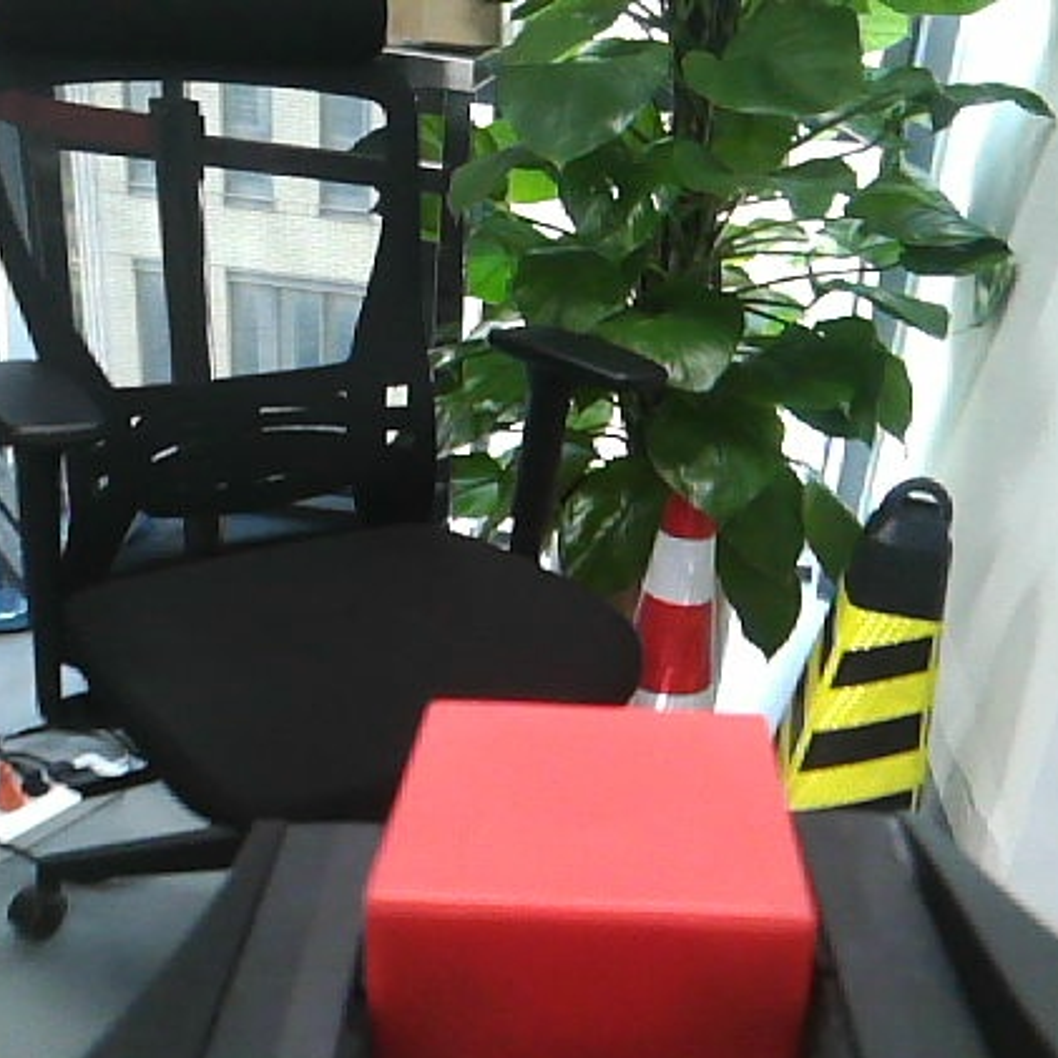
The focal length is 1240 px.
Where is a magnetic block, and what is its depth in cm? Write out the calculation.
Position in the image: (591, 931)
Opposite edges: (368, 953), (812, 953)
Size in the image = 812 - 368 = 444 px
Real size ~ 2.9 cm
Distance = focal length * real size / size in the image = 1240 * 2.9 / 444 = 8.1 cm
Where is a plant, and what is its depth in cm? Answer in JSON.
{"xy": [687, 182], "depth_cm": 148.3}
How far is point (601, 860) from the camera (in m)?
0.085
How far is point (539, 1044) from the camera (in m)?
0.085
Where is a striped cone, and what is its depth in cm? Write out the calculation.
Position in the image: (682, 576)
Opposite edges: (642, 601), (712, 605)
Size in the image = sqrt((712 - 642)**2 + (605 - 601)**2) = 70 px
Real size ~ 9.6 cm
Distance = focal length * real size / size in the image = 1240 * 9.6 / 70 = 170.1 cm
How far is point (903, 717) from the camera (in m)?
1.420
